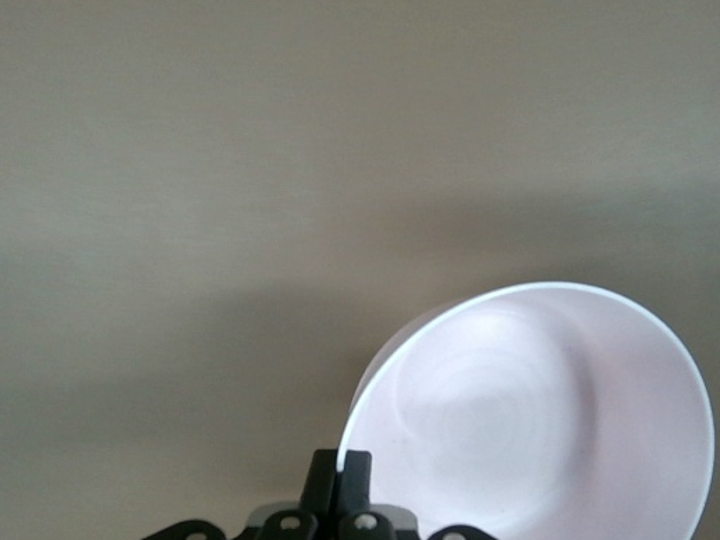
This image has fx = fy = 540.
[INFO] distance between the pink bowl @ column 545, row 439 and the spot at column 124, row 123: 26.2 centimeters.
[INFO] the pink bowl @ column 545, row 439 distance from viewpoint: 19.8 centimeters.
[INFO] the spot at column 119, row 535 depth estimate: 31.3 centimeters.
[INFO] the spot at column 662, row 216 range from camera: 30.2 centimeters.
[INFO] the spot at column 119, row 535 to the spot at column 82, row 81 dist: 25.8 centimeters.
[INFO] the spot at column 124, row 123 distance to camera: 29.7 centimeters.
